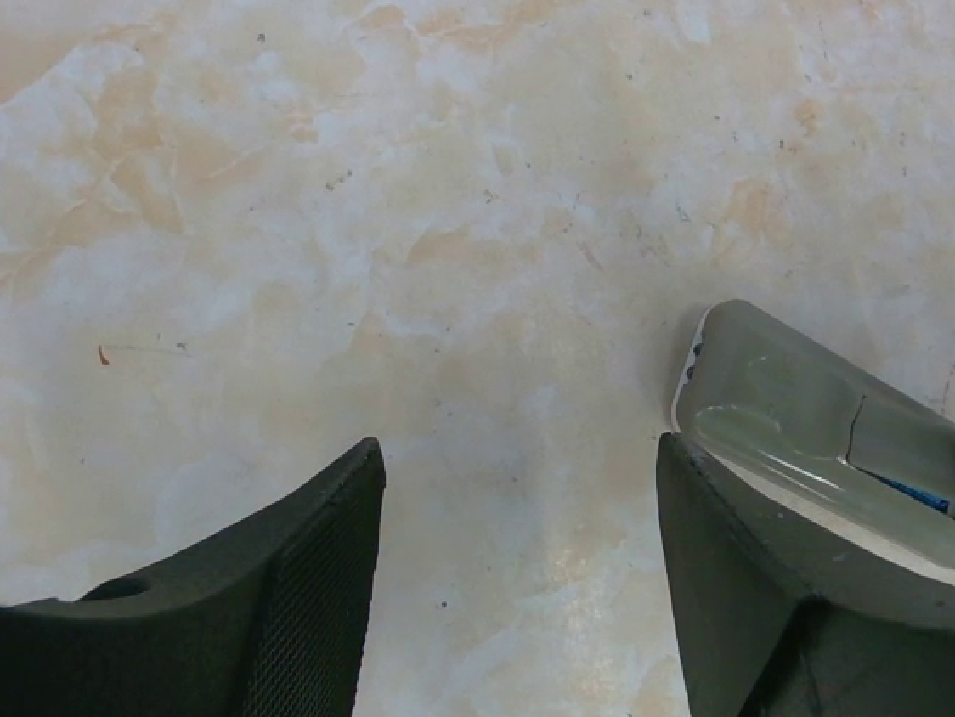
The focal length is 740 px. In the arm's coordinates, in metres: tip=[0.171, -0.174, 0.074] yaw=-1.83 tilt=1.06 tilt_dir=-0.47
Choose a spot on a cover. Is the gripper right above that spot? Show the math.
Cover: pixel (918, 446)
Going straight down, the gripper lands at: (442, 457)
Gap right in the image: about 0.153 m
Gap up in the image: about 0.005 m
Image right, in the arm's axes = (cos(yaw), sin(yaw)) = (cos(-1.83), sin(-1.83)) = (-0.256, -0.967)
Image up, in the arm's axes = (-sin(yaw), cos(yaw)) = (0.967, -0.256)
Move = gap right * image right + gap up * image up = 0.153 * (-0.256, -0.967) + 0.005 * (0.967, -0.256) = (-0.034, -0.149) m
Target = tip + move = (0.171, -0.174) + (-0.034, -0.149) = (0.137, -0.323) m
Distance to move = sqrt((-0.034)^2 + (-0.149)^2) = 0.153 m
Lined up (within 0.02 m)? 0.153 >= 0.02, so no
